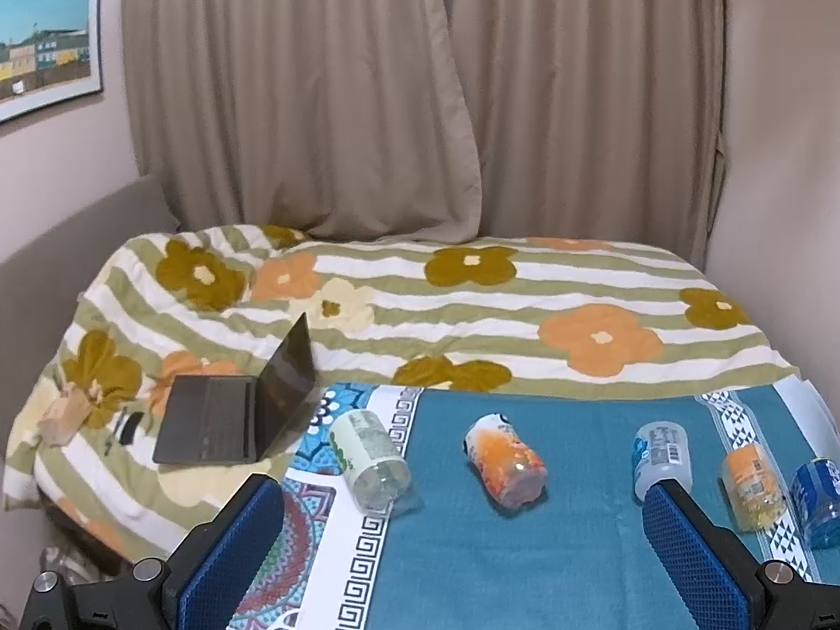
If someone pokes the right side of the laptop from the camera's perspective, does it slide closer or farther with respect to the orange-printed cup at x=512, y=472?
farther

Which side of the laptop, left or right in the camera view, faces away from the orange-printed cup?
left

